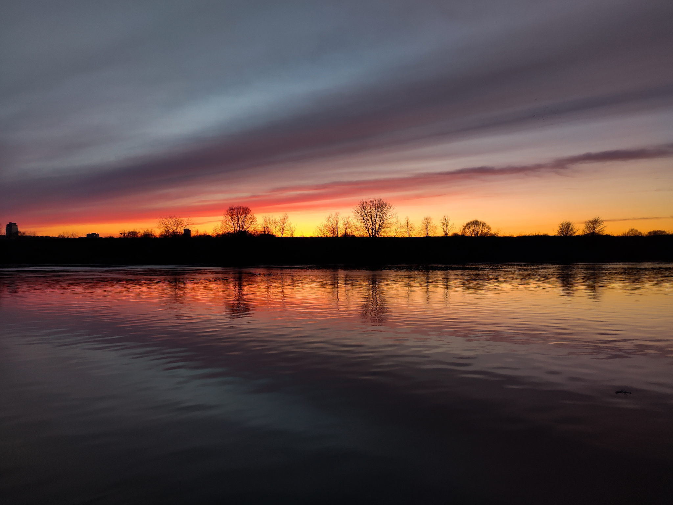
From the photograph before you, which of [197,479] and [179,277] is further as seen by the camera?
[179,277]

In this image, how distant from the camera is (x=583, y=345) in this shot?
14727mm

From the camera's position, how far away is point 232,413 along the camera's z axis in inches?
348

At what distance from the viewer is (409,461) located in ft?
22.4

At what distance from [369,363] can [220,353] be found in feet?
16.2

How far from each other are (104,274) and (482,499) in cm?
6250

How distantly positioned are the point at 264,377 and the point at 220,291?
24574mm

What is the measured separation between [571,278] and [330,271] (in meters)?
31.7

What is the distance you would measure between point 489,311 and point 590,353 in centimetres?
935

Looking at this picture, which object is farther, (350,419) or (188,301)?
(188,301)

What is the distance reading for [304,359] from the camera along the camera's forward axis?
13258mm

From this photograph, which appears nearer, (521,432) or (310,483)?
(310,483)

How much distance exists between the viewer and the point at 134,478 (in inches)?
250

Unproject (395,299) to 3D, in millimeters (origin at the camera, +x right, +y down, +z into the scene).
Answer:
(3992, 3129, 28953)

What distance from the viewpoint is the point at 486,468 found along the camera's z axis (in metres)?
6.58

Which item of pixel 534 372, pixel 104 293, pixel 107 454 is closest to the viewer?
pixel 107 454

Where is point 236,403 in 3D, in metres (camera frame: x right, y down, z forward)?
(-2.20, 3.31, 9.41)

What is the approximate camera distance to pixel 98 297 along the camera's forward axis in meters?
31.1

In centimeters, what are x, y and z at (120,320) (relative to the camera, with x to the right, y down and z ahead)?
(-1045, 328, 2078)

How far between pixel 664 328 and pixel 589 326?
286 cm

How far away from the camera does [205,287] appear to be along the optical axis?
127ft

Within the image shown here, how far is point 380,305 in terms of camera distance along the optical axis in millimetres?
25641

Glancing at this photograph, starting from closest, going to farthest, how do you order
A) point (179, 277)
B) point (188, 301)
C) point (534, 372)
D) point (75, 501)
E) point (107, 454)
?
point (75, 501) → point (107, 454) → point (534, 372) → point (188, 301) → point (179, 277)
